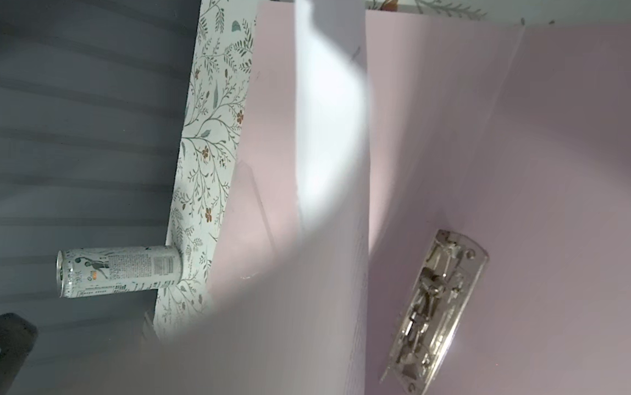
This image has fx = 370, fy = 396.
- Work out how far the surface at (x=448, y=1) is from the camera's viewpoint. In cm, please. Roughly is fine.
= 23
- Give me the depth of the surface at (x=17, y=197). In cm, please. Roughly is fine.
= 48
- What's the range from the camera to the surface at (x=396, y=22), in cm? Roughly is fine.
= 26
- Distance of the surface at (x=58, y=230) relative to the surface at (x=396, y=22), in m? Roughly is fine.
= 0.52
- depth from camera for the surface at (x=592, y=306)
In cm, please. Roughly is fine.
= 16
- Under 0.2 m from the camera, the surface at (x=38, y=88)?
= no
